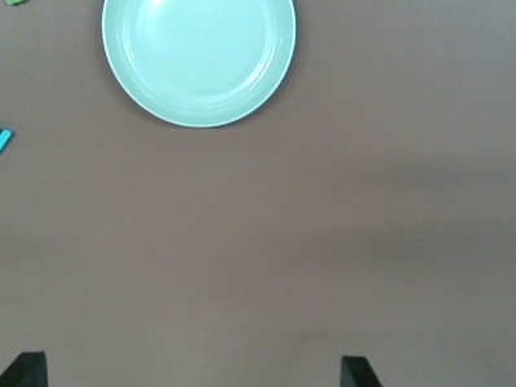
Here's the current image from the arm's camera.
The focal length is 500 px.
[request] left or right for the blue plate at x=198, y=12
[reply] left
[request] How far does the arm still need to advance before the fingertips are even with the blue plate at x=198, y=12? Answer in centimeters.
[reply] about 38.5 cm
